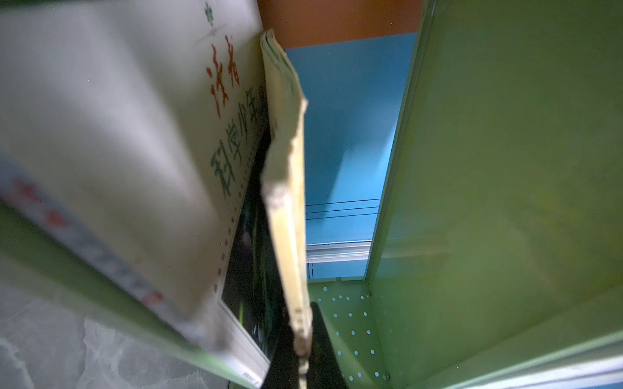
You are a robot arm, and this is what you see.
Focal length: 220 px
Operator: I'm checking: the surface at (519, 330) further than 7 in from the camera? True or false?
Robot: false
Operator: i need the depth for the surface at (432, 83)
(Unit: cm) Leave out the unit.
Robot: 17.7
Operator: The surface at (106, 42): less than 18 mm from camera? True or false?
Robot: false
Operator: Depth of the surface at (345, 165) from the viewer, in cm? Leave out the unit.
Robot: 38.4
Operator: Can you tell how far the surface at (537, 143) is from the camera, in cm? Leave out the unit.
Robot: 9.6
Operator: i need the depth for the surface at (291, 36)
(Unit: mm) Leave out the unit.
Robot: 212
